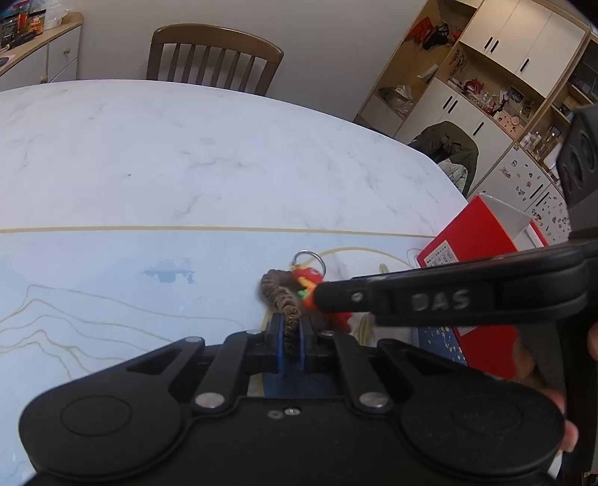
For this image, determine the depth of the spot at pixel 520,200.

57.1 inches.

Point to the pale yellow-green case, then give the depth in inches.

No pale yellow-green case visible.

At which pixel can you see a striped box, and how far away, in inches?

No striped box in view.

The spot at pixel 490,131 vs the spot at pixel 112,83, which is nearer the lens?

The spot at pixel 112,83.

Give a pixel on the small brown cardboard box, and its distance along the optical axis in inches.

Not in the image.

